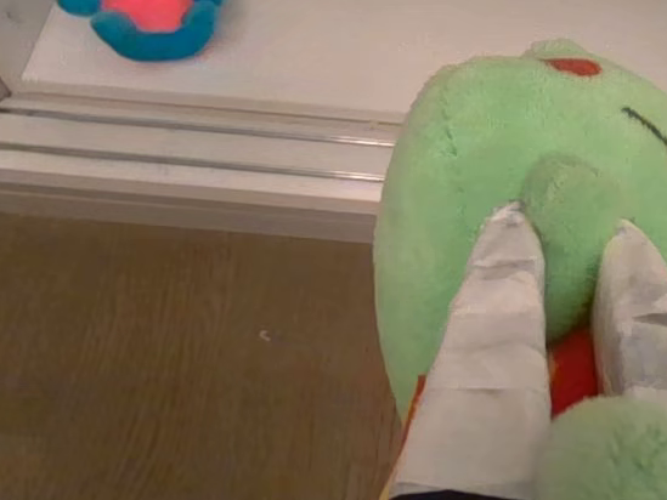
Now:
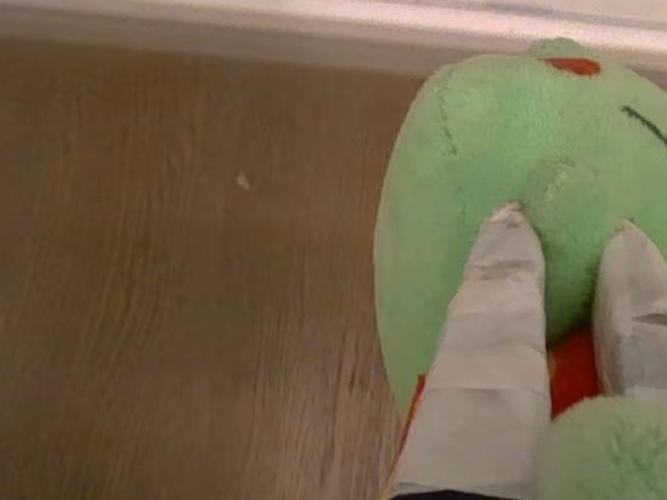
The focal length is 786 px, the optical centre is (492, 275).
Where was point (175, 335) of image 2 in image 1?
[195, 470]
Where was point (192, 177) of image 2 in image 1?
[220, 332]
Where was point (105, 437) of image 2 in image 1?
out of view
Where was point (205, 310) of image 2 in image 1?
[224, 446]
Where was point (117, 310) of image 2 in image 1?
[144, 447]
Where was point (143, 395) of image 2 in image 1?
out of view
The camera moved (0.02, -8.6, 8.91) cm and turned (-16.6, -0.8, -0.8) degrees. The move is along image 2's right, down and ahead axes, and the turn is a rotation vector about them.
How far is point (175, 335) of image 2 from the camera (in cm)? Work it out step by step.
Same point in image 1: (195, 470)
Lens distortion: small
With the camera's turn undone = (195, 470) rotated by (16.6, 0.8, 0.8) degrees = (214, 234)
Parallax in y = 234 - 335 = -101 px
Pixels from centre = 234 - 275 = -41 px
Depth = (focal length * move down - pixels from centre * move ahead) / parallax = (786 * (-8.6) - (-41) * 8.91) / (-101) = (-6759.6 - (-365.31)) / (-101) = -6394.29 / (-101) = 63.3 cm
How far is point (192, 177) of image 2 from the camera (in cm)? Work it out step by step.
Same point in image 1: (220, 332)
Lens distortion: small
With the camera's turn undone = (220, 332) rotated by (16.6, 0.8, 0.8) degrees = (227, 98)
Parallax in y = 98 - 177 = -79 px
Pixels from centre = 98 - 275 = -177 px
Depth = (focal length * move down - pixels from centre * move ahead) / parallax = (786 * (-8.6) - (-177) * 8.91) / (-79) = (-6759.6 - (-1577.07)) / (-79) = -5182.53 / (-79) = 65.6 cm
